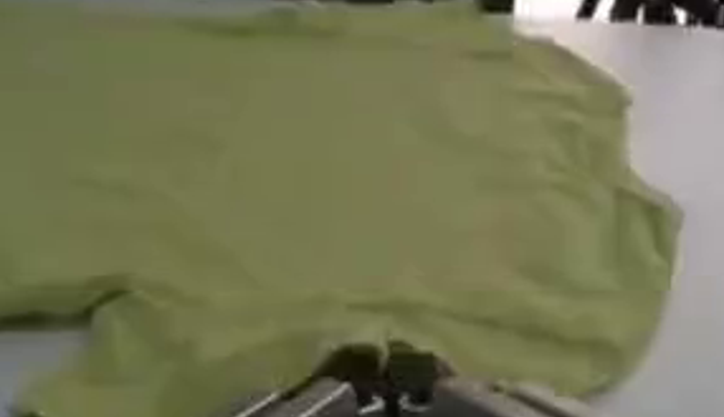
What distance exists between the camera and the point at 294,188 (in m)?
0.422

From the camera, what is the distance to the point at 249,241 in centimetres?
37.7

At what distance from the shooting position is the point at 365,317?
32.3 cm

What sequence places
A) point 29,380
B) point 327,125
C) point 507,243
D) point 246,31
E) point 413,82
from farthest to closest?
point 246,31 → point 413,82 → point 327,125 → point 507,243 → point 29,380

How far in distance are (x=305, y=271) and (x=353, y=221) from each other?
0.048 metres

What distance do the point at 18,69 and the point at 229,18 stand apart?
0.163 meters

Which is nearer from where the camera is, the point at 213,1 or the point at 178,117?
the point at 178,117

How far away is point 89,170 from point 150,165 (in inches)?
1.22

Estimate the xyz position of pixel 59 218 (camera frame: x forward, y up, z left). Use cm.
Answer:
(38.9, -0.5, 14.1)

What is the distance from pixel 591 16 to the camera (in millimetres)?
1511

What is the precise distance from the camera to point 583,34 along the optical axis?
64.6 centimetres

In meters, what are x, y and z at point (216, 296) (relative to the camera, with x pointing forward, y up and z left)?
(0.334, -0.035, 0.058)

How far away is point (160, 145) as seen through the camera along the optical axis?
459 mm

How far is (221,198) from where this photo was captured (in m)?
0.410

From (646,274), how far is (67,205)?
0.268 m

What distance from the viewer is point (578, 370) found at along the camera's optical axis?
0.988ft

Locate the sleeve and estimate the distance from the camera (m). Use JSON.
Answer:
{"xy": [305, 342], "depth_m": 0.308}

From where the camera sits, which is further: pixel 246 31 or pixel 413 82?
pixel 246 31
